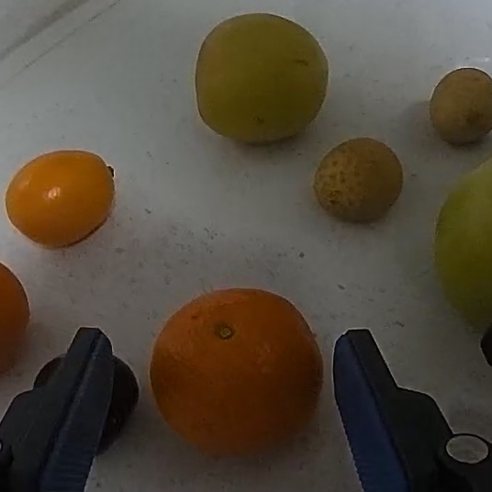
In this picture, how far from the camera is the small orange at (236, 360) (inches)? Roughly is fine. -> approx. 5 inches
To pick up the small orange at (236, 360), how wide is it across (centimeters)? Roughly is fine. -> approx. 4 centimeters
